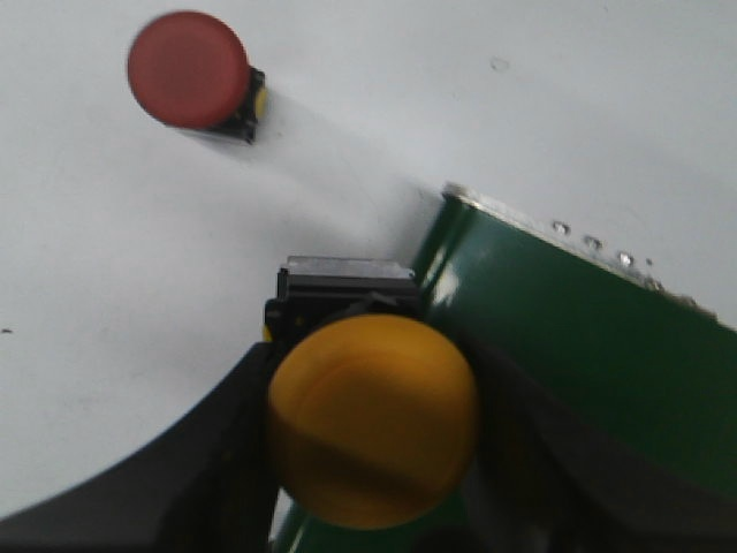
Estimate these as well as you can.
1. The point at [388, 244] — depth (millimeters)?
269
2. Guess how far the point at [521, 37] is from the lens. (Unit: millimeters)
269
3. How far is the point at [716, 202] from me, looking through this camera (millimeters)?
285
